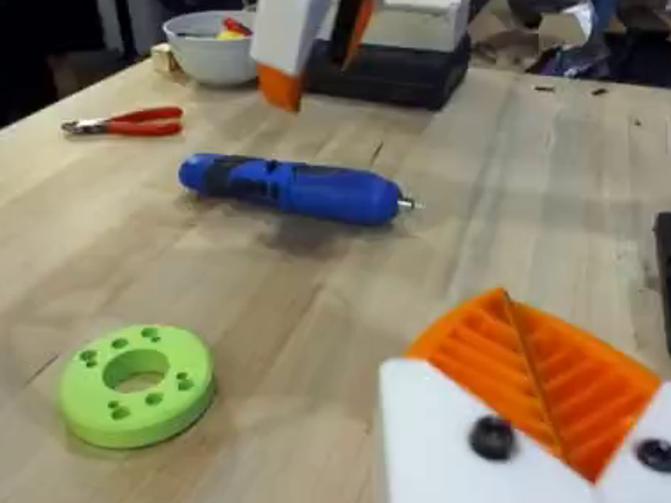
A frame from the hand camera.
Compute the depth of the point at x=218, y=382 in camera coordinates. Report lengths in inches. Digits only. 15.8
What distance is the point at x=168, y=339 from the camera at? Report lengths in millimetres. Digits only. 402
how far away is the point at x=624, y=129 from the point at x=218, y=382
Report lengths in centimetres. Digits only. 58.2
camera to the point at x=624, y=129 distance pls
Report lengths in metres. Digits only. 0.748
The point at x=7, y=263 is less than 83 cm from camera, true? yep
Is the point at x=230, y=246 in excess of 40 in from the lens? nope
